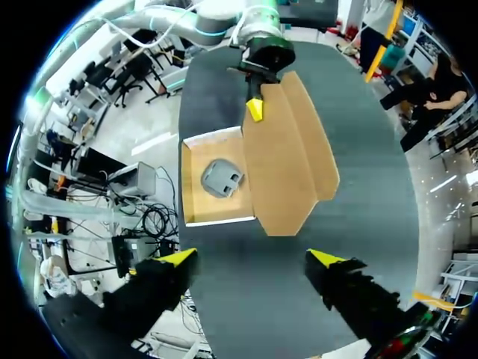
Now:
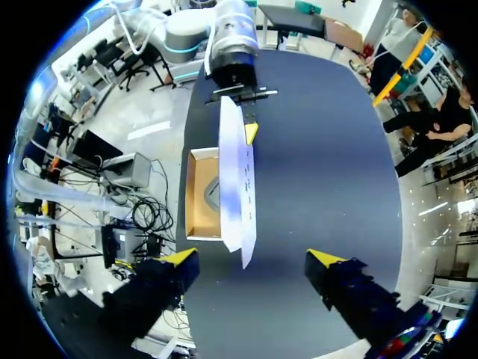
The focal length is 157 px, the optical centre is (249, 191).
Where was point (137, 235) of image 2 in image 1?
[148, 243]
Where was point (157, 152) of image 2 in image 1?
[161, 161]
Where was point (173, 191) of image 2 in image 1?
hidden
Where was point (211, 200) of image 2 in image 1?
[208, 184]
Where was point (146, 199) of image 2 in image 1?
[155, 206]
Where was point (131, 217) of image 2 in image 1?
[142, 225]
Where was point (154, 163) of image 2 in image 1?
[159, 170]
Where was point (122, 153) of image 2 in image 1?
[125, 165]
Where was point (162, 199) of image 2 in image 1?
[170, 204]
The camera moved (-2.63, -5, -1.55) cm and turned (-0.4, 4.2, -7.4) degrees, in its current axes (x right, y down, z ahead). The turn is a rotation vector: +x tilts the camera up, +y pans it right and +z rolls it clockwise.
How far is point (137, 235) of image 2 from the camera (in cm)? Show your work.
In image 1: (148, 243)
Lens distortion: too large to triangulate
Estimated depth ~ 84.3 cm
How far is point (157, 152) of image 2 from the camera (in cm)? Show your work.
In image 1: (161, 161)
Lens distortion: too large to triangulate
Estimated depth ~ 120.0 cm
